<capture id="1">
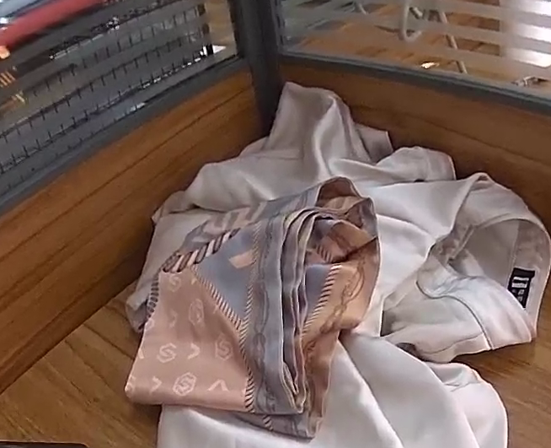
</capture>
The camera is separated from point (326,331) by 39.4 cm.
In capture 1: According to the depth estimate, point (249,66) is 61.3 cm from the camera.
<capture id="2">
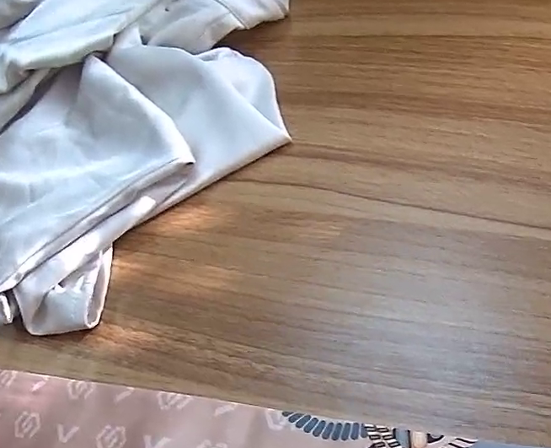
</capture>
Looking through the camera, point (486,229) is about 30.5 cm away.
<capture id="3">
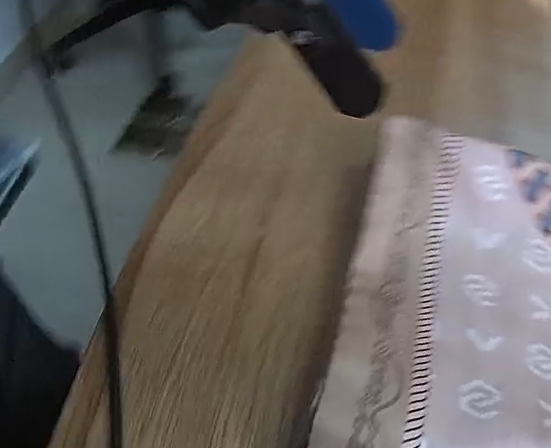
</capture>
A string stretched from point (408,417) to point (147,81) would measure 149.1 cm.
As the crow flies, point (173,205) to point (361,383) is 13.7 cm.
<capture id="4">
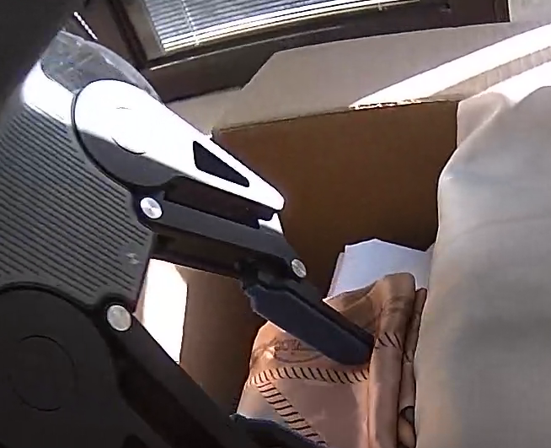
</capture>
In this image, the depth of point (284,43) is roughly 112.9 cm.
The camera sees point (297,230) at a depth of 42.5 cm.
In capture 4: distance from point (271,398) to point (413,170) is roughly 17.8 cm
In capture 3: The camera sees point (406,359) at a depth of 22.1 cm.
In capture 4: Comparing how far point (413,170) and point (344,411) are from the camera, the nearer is point (344,411).
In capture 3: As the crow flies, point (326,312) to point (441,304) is 4.9 cm.
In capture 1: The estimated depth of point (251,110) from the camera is 63.0 cm.
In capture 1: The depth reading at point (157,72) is 54.6 cm.
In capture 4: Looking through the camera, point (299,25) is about 111.9 cm away.
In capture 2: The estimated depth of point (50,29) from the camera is 45.8 cm.
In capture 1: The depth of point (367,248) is 44.0 cm.
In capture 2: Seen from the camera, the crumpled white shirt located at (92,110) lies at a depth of 42.2 cm.
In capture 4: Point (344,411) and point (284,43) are 98.4 cm apart.
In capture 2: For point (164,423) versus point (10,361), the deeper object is point (10,361).
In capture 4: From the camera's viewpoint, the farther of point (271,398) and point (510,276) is point (271,398).
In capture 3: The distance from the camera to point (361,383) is 21.2 cm.
